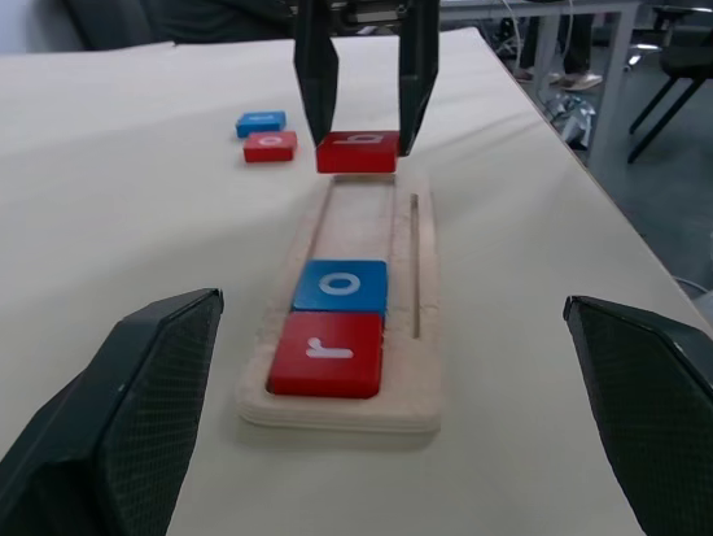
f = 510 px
[INFO] depth to the blue tile at (262, 122) (cm): 35.5
[INFO] viewer distance to point (310, 296) (cm): 17.5
[INFO] point (179, 431) distance from lens (cm): 7.8
